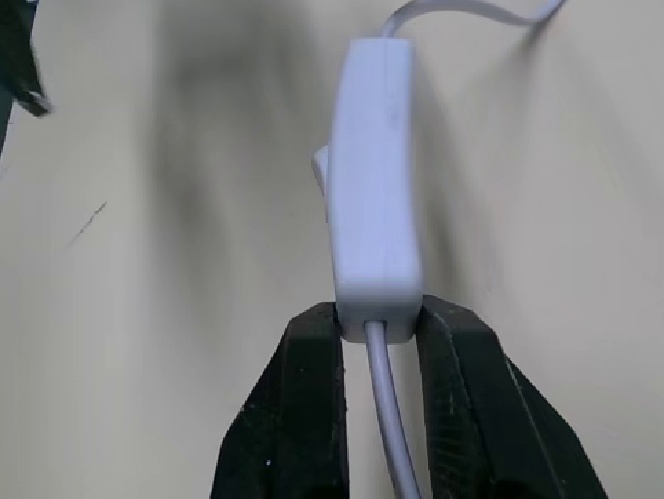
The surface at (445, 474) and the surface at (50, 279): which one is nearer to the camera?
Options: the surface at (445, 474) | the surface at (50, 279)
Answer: the surface at (445, 474)
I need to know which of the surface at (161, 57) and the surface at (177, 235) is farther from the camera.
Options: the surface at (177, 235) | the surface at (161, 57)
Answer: the surface at (161, 57)
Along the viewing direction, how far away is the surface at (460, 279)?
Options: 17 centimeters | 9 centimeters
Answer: 17 centimeters
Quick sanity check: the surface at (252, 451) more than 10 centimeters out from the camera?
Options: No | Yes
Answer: No
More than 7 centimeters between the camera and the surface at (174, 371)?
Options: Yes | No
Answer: Yes
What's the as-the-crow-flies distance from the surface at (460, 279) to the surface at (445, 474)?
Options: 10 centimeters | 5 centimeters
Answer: 10 centimeters
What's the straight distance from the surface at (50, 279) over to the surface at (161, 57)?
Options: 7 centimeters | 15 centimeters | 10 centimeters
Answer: 10 centimeters
